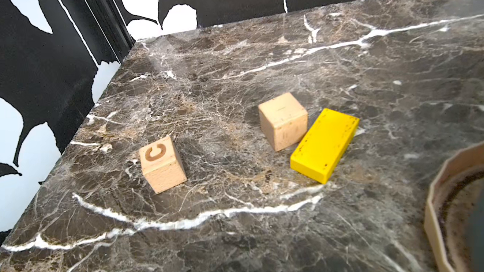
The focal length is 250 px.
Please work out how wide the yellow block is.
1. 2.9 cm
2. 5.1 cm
1. 2.9 cm
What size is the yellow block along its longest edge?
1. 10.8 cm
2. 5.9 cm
2. 5.9 cm
